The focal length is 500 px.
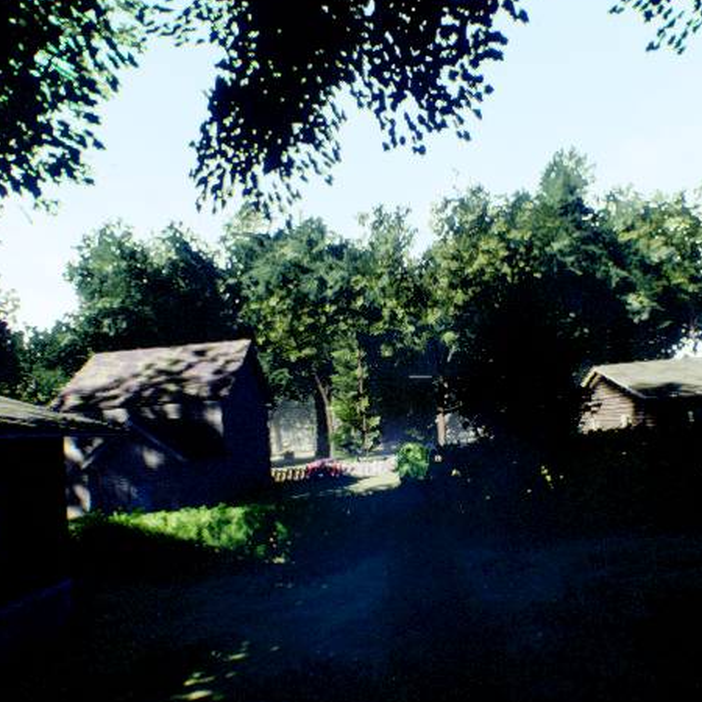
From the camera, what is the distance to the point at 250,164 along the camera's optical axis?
11.6 metres

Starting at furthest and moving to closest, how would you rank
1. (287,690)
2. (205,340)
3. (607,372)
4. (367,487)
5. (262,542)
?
(205,340), (367,487), (607,372), (262,542), (287,690)

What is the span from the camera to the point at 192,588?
45.4 ft

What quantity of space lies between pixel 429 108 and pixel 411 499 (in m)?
10.00

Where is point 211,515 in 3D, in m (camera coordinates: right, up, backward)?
(-4.56, -5.54, -16.74)

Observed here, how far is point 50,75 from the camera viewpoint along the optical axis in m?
7.44

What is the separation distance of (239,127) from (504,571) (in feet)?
40.5

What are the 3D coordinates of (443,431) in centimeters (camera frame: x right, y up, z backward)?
(812, -704, -4190)

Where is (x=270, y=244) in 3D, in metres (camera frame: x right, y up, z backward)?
(-10.46, 14.12, -71.60)

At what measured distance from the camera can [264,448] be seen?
39752 mm

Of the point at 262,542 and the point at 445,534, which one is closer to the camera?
the point at 445,534

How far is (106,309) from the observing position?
62808 mm

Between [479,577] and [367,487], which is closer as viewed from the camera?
[479,577]

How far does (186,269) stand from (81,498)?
48.6m

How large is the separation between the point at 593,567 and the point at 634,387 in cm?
1647

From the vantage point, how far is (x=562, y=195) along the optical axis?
6481 cm

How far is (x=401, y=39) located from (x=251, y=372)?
30.1m

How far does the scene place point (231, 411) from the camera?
33.7 m

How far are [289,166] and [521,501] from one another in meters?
11.8

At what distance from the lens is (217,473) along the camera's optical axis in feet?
98.6

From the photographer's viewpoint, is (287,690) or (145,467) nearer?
(287,690)

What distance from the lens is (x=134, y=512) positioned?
1772 cm

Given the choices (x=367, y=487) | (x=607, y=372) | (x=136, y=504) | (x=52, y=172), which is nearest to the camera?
(x=52, y=172)
